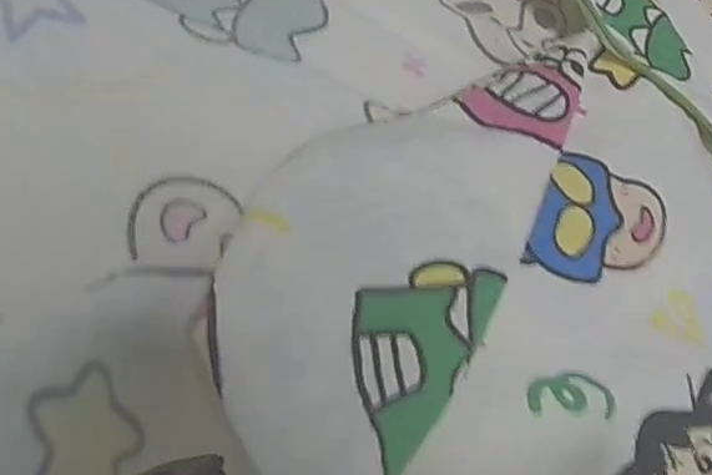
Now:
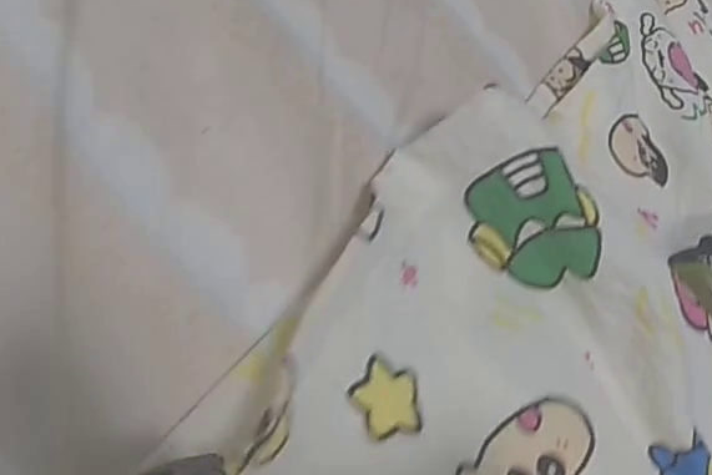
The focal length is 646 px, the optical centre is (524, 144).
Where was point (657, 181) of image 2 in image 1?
out of view
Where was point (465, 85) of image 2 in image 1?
out of view
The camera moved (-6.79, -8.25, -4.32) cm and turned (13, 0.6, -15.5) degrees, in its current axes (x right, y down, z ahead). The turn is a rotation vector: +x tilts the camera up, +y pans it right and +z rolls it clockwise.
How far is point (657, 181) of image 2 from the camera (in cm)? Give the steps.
In image 1: out of view, so can't triangulate
Depth ≈ 28.6 cm
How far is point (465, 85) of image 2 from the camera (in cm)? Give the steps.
In image 1: out of view, so can't triangulate
Depth ≈ 24.1 cm
